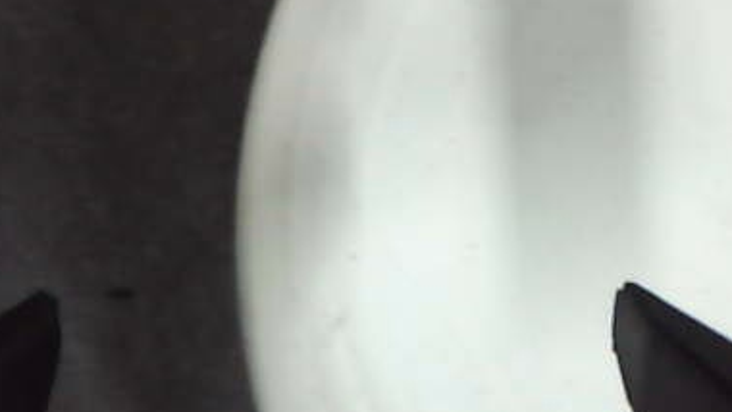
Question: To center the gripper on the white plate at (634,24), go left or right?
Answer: Right.

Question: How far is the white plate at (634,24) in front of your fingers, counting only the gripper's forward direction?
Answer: 5.4 cm.

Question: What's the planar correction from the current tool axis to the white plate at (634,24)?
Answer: 5.4 cm right, 2.7 cm up.

